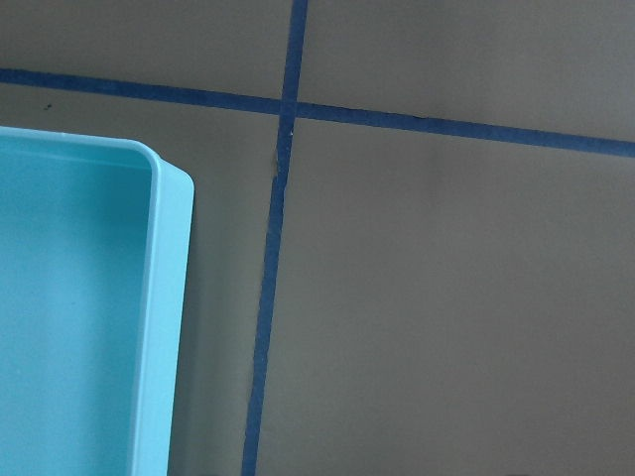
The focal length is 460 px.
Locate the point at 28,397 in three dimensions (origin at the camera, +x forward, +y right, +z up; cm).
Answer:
(32.5, -20.6, -11.4)

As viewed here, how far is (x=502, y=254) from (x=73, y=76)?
0.322 metres

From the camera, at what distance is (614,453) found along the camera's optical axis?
342mm

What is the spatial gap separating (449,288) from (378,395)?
0.094m

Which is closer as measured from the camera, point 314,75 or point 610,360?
point 314,75

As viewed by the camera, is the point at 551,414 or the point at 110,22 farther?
the point at 551,414

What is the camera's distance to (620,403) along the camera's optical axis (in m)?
0.339

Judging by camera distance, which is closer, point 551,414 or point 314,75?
point 314,75

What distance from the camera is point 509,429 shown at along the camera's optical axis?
338 mm

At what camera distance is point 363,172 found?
1.054ft

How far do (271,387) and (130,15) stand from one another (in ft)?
0.906

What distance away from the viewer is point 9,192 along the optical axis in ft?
1.028

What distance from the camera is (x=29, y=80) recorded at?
31.1 centimetres

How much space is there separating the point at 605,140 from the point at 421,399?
8.94 inches

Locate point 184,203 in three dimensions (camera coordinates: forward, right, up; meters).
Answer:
(0.280, -0.082, 0.020)

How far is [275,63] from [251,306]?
0.558 ft

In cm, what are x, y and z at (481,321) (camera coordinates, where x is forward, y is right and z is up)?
(33.2, 11.8, -6.2)

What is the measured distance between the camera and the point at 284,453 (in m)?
0.336

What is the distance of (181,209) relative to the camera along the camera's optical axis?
0.276 meters

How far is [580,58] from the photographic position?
319 millimetres

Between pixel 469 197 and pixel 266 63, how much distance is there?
169 mm
